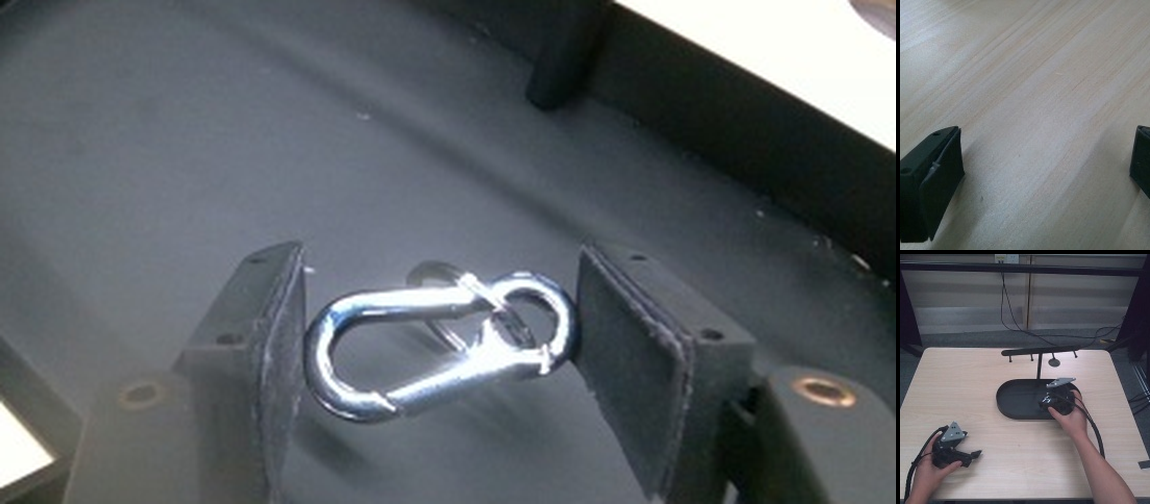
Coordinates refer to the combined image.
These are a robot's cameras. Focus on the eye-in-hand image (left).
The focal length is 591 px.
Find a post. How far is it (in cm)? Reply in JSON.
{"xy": [583, 15], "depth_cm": 14.4}
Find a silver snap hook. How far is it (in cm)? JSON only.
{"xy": [432, 345], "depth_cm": 11.9}
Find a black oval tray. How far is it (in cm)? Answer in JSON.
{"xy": [87, 131], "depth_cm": 15.8}
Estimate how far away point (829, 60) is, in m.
0.19
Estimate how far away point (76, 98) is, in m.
0.16
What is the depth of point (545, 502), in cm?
12.0
